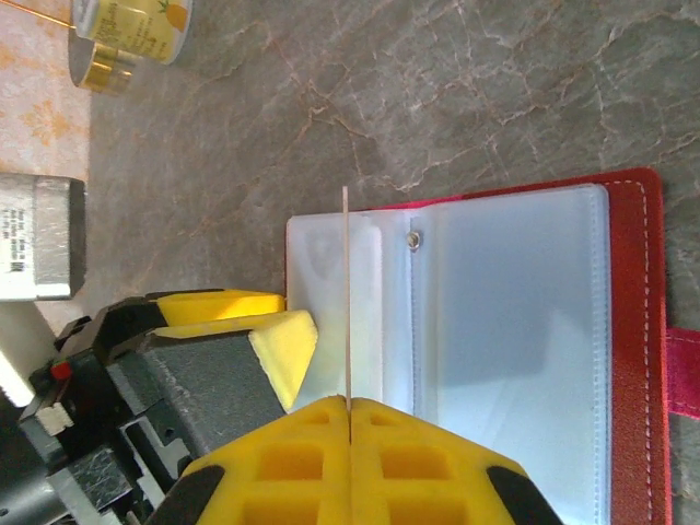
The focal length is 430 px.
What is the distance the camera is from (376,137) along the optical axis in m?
0.184

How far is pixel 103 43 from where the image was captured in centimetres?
31.8

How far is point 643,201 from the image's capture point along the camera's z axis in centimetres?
10.9

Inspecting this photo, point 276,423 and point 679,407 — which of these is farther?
point 679,407

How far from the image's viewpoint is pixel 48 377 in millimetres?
154

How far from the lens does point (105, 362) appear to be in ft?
0.511

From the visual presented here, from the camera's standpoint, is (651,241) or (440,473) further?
(651,241)

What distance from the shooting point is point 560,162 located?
0.130 meters

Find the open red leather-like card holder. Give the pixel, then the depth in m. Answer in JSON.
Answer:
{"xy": [640, 329], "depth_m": 0.108}

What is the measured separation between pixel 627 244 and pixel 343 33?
156 mm

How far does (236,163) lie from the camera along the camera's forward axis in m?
0.268

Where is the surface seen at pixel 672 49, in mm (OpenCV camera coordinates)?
(83, -54, 110)

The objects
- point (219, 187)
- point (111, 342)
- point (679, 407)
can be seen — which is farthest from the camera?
point (219, 187)

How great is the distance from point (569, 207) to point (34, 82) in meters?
0.680

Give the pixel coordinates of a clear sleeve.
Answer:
(514, 329)

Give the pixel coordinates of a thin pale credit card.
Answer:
(347, 284)

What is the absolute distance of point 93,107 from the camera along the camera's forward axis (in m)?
0.522

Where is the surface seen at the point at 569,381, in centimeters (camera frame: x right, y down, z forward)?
(6.0, 3.4, 11.8)

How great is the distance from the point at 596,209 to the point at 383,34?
12.0 centimetres

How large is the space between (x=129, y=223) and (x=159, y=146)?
0.318 feet
